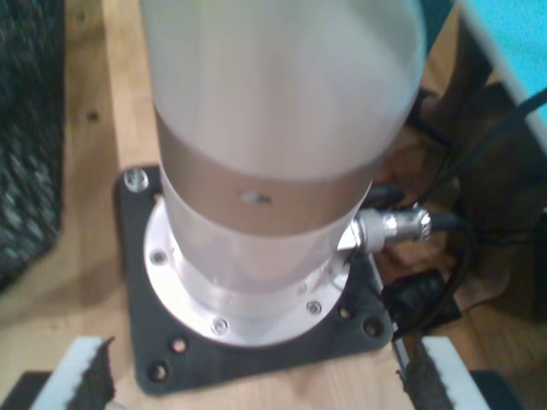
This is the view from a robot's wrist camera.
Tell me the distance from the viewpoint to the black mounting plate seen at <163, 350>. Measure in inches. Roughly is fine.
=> 11 in.
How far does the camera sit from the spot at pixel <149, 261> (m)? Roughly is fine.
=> 0.30 m.
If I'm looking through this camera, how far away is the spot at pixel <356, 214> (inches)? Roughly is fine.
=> 12 in.
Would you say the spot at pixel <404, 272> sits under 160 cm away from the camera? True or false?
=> True.
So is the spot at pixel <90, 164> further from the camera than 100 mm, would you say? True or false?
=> True.
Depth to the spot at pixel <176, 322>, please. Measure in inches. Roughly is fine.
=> 11 in.
